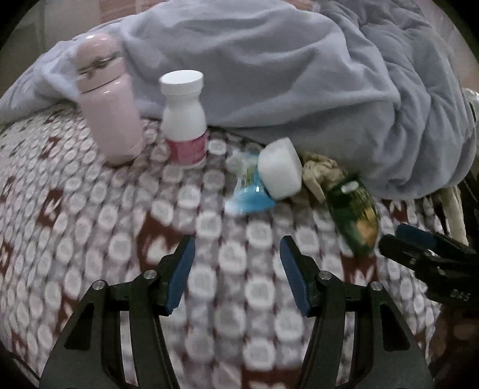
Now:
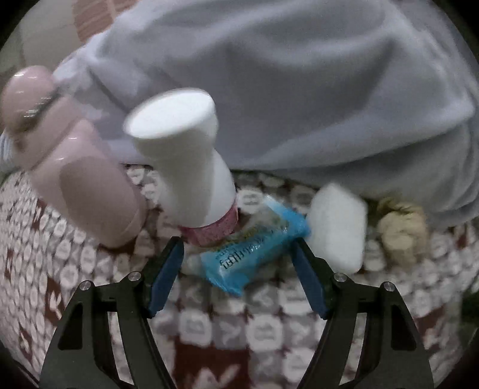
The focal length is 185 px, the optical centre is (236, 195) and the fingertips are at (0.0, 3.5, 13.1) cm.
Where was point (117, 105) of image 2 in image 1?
[140, 73]
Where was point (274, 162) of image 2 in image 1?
[234, 121]
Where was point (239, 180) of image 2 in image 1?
[212, 135]
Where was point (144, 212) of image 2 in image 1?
[144, 144]
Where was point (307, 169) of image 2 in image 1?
[254, 128]
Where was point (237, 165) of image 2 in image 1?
[211, 122]
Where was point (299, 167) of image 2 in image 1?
[249, 126]
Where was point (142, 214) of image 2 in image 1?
[143, 144]
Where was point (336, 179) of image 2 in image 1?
[276, 138]
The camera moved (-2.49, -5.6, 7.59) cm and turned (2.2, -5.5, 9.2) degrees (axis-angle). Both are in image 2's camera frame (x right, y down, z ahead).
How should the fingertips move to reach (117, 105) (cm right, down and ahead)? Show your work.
In image 1: (140, 73)
Lens distortion: too large to triangulate
Estimated depth: about 15.2 cm
Right of the camera: about -13.0 cm
Down from the camera: about -9.8 cm
Offset = (right, down, depth) - fingertips = (-13.0, -9.8, 15.2) - (0.0, 3.5, 13.1) = (-13.0, -13.3, 2.1) cm
Between the fingers? no
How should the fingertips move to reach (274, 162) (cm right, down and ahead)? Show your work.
In image 1: (234, 121)
Lens distortion: too large to triangulate
Estimated depth: about 14.0 cm
Right of the camera = (x - centre x) * depth / focal length = (274 - 236) * 14.0 / 185 = 2.9 cm
Down from the camera = (y - centre y) * depth / focal length = (162 - 195) * 14.0 / 185 = -2.5 cm
Offset = (right, down, depth) - fingertips = (2.9, -2.5, 14.0) - (0.0, 3.5, 13.1) = (2.9, -6.0, 0.9) cm
Between the fingers? no
